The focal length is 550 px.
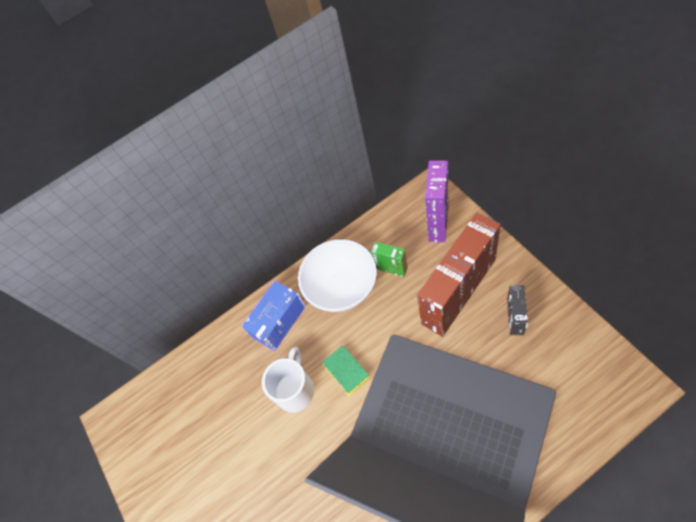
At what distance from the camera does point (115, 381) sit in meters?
2.140

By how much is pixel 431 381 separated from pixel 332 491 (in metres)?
0.323

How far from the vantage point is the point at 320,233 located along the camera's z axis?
1.914 metres

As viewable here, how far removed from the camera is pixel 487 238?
1049mm

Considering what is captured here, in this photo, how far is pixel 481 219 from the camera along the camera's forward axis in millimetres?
1071

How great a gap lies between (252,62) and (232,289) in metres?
0.817

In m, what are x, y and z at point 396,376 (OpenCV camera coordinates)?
(0.097, 0.233, 1.097)

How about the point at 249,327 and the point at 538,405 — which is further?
the point at 249,327

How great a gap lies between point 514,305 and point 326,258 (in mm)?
422

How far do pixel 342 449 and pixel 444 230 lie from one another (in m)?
0.504

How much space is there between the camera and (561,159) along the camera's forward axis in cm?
226.9

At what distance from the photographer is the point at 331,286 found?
4.022ft

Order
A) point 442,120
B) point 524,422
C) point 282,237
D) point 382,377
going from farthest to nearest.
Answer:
point 442,120, point 282,237, point 382,377, point 524,422

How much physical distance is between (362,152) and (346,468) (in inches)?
42.12

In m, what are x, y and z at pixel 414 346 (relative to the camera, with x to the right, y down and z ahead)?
(0.137, 0.175, 1.120)

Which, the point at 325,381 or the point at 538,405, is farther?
the point at 325,381

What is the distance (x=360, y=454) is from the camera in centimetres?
99.3

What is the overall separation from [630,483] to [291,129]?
1.470 m

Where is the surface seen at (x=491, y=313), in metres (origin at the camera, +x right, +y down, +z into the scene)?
(0.298, 0.110, 1.137)

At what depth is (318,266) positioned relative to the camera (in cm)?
123.5

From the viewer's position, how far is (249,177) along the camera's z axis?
4.954ft

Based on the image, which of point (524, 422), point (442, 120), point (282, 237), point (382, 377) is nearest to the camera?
point (524, 422)
